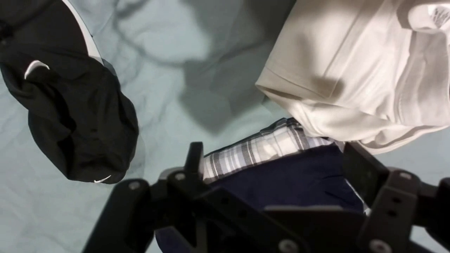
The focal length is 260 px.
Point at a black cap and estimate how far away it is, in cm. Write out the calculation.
Pixel: (81, 119)
Edges: (26, 108), (109, 63)
Span in the image = √((109 - 26)² + (108 - 63)²) = 94 px
Real span ≈ 11.8 cm
Distance = focal length · real span / span in the image = 260 · 11.8 / 94 = 32.6 cm
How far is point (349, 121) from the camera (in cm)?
25.8
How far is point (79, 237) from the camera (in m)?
0.46
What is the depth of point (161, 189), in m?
0.11
